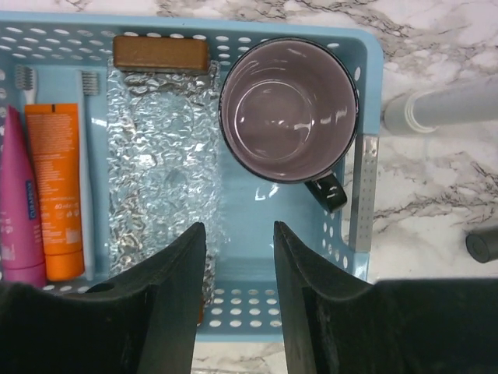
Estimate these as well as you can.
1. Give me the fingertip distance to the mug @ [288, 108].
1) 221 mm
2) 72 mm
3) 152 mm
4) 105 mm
3)
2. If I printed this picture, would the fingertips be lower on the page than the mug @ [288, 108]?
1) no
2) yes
2)
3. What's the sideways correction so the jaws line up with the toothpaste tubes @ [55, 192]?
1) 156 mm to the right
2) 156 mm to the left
2)
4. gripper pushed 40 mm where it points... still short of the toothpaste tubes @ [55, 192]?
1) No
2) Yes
2)
